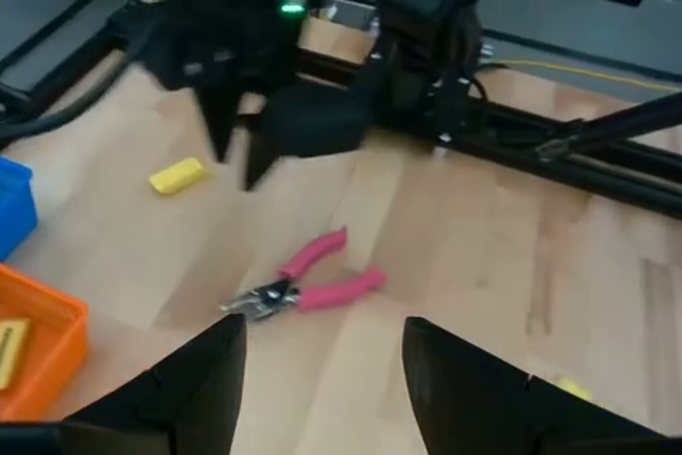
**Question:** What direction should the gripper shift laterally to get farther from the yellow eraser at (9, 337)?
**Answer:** right

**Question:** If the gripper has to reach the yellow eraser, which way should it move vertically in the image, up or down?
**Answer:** down

